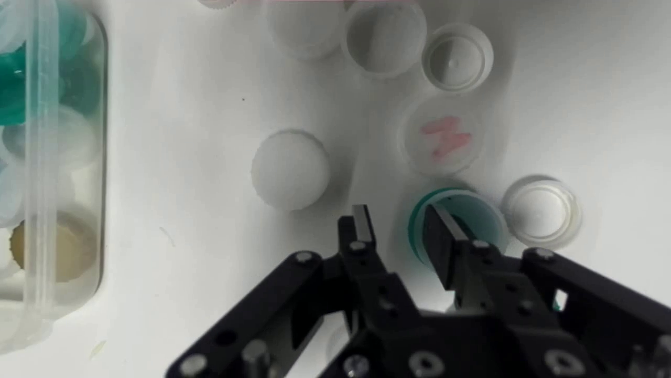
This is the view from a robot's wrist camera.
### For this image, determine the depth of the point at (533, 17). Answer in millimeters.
170 mm

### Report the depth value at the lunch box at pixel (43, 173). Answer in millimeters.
159 mm

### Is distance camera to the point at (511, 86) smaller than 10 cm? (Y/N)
N

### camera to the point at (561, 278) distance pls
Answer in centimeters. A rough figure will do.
11 cm

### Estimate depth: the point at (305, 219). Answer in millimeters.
188 mm

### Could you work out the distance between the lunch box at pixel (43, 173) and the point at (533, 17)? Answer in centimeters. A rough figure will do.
24 cm

